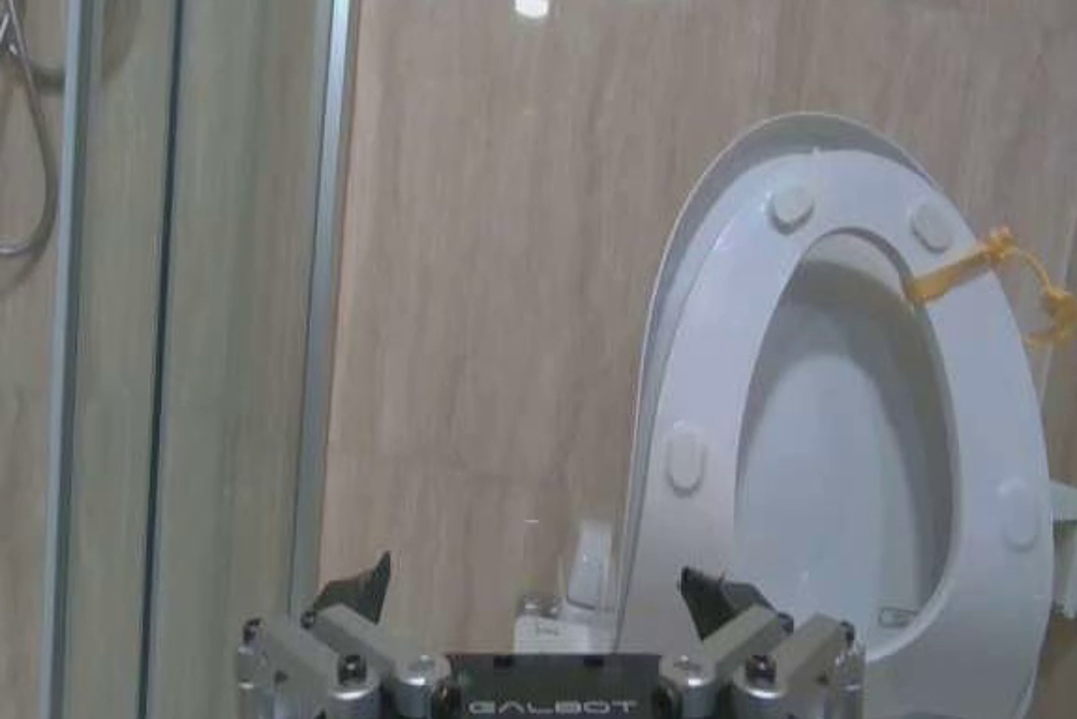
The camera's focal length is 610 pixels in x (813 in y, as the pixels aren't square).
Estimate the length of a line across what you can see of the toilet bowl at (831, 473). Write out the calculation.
Physical size ≈ 36.3 cm
Edges: (634, 452), (1048, 496)
Size in pixels = sqrt((1048 - 634)^2 + (496 - 452)^2) = 416 px
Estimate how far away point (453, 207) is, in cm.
87.2
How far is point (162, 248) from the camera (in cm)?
46.0
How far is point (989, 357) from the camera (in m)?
0.554
